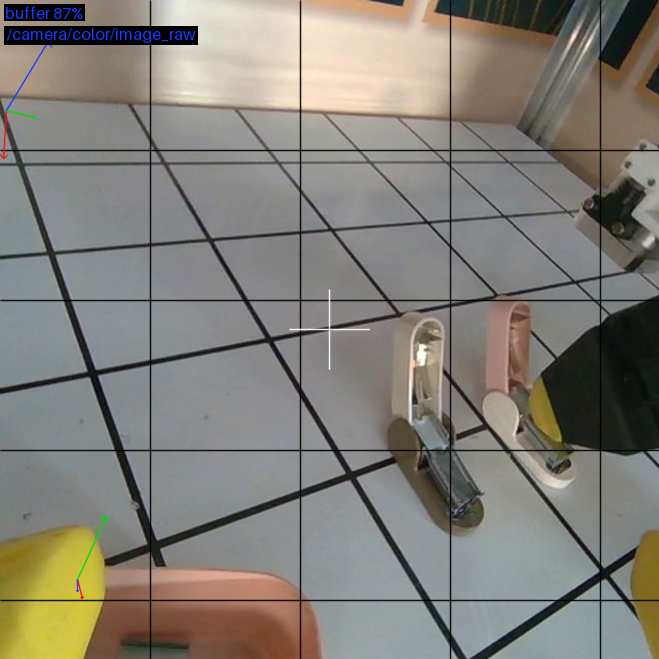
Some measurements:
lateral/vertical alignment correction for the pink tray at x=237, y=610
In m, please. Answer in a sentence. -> Shift 0.046 meters left and 0.104 meters down.
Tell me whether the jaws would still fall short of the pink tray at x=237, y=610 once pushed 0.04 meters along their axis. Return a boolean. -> True
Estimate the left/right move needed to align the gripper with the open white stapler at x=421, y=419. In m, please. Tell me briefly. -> About 0.029 meters right.
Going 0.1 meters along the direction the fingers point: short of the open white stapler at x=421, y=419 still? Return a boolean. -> True
